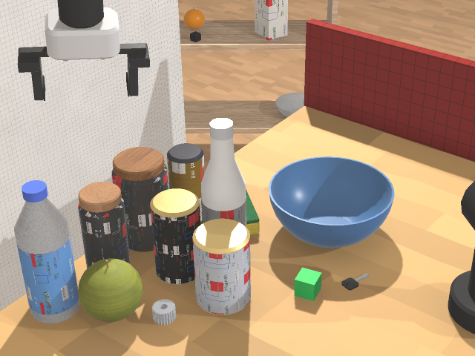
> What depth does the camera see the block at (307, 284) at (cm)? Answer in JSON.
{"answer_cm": 111.5}
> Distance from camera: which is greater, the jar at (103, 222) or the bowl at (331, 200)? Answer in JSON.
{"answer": "bowl"}
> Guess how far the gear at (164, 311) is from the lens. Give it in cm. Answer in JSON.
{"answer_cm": 108.6}
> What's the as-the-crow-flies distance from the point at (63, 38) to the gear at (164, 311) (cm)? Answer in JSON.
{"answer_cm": 45.2}
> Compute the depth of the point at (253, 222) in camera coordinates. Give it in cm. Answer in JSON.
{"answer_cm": 124.1}
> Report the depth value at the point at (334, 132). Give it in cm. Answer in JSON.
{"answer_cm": 151.2}
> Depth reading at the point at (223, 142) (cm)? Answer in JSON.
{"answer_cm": 106.9}
